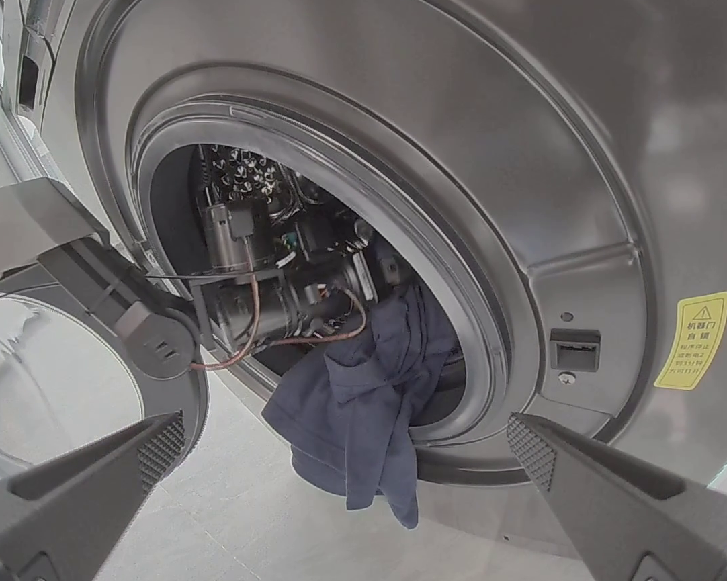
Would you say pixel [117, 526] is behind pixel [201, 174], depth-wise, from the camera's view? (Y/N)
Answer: N.
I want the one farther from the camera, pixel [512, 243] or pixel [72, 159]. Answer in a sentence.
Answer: Pixel [72, 159] sits farther back.
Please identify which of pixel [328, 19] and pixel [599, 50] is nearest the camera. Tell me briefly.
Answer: Looks like pixel [599, 50].
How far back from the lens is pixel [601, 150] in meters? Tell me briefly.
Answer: Somewhere near 0.082 m.
